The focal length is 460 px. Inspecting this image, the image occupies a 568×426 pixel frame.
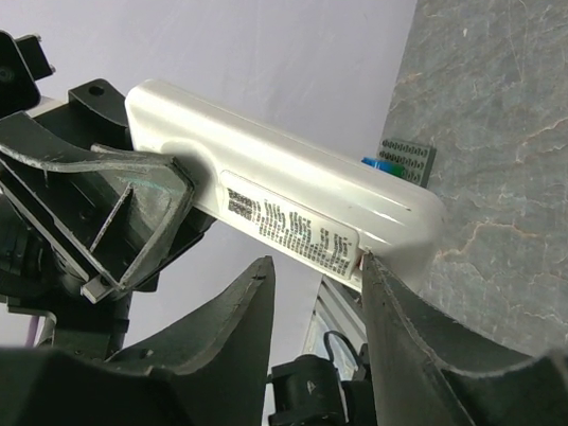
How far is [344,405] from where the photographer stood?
0.486 meters

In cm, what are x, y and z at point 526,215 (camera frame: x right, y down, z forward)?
(21.6, 0.2, 39.0)

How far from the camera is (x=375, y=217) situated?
0.472ft

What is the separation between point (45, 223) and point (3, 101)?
0.075 meters

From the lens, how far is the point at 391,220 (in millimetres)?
142

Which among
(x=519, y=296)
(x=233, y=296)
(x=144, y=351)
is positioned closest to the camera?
(x=144, y=351)

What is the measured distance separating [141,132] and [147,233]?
0.152 ft

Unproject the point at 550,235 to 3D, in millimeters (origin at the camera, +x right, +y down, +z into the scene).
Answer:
(222, 19, 361)

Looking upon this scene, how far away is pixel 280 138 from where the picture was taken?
16.2 cm

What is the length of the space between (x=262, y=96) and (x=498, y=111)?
369 millimetres

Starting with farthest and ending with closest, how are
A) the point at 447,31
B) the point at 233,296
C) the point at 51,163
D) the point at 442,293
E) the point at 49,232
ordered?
1. the point at 447,31
2. the point at 442,293
3. the point at 49,232
4. the point at 51,163
5. the point at 233,296

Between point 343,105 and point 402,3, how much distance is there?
0.182 m

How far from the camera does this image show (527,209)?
39.1cm

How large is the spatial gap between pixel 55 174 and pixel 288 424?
0.348 meters

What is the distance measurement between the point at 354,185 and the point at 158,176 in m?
0.076

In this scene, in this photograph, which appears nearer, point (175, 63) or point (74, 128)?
point (74, 128)

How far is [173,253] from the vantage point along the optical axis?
0.750 feet

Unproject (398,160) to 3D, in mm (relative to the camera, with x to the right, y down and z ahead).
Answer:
(157, -71, 609)

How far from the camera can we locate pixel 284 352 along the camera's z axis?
33.40 inches

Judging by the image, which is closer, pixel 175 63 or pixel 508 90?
pixel 508 90

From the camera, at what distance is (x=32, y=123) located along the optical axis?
229 mm

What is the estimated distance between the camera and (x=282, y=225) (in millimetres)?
166

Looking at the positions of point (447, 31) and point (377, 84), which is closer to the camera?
point (447, 31)
